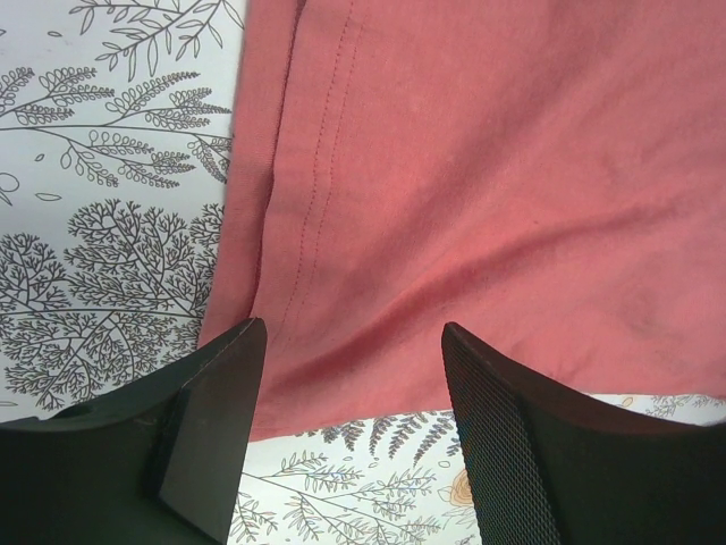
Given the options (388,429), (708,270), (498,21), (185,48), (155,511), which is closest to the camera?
(155,511)

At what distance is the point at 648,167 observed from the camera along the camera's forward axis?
207 mm

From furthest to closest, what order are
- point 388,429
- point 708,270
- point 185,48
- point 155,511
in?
point 708,270 > point 388,429 > point 185,48 > point 155,511

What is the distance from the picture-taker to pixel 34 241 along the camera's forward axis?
14.0cm

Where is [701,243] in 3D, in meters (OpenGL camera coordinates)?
(0.191, 0.018, -0.241)

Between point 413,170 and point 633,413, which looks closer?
point 633,413

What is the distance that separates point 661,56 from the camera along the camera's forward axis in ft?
0.611

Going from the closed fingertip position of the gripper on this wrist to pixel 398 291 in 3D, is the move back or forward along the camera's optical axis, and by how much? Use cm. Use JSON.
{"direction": "forward", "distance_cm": 3.3}

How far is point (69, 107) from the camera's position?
0.129 m

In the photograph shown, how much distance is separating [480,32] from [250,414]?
0.152 metres

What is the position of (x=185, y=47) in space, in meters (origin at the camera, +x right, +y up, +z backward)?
(-0.050, 0.069, -0.132)

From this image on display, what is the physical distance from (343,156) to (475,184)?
0.185 feet

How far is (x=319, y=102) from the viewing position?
150 mm

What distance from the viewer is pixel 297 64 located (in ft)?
0.469

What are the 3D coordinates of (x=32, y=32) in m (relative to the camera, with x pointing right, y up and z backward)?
(-0.087, 0.066, -0.119)

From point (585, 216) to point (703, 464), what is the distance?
0.616ft

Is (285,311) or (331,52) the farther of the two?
(285,311)

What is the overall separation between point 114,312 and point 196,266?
33 mm

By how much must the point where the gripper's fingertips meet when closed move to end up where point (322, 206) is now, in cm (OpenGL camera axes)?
(-1.0, 4.4, -1.5)

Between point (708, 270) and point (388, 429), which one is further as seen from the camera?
point (708, 270)

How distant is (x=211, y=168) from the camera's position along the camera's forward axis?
0.487 ft

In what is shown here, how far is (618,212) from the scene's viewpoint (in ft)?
0.698

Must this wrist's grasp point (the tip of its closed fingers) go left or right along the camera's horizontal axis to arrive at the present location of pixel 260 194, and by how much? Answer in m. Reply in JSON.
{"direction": "left", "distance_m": 0.032}

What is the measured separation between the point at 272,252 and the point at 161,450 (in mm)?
96

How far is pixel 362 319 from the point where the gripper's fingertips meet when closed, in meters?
0.036

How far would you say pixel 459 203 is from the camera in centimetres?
17.8

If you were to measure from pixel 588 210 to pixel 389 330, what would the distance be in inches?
4.31
